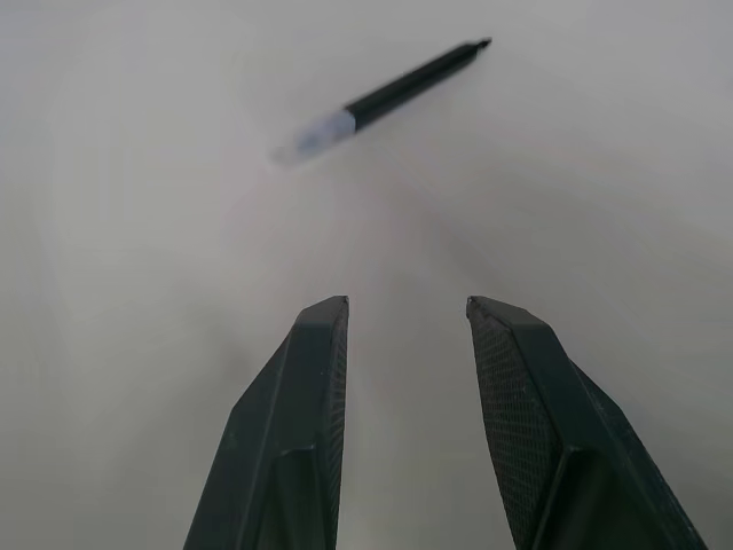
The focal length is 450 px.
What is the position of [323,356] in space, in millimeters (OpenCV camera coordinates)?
(-7, 13, 72)

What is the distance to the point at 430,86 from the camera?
194mm

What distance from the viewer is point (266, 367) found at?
73 millimetres

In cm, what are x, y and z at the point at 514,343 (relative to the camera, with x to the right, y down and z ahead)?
(2.4, 1.1, 7.2)

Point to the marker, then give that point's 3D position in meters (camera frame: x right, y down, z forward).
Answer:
(401, 86), at (0.014, -0.079, 0.186)

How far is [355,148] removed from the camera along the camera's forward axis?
0.182 metres

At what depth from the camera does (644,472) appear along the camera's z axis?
0.190 feet

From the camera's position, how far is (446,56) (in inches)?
7.71

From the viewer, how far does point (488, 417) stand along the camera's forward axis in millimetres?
86

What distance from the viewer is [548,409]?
61 mm

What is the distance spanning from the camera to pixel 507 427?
0.075 m
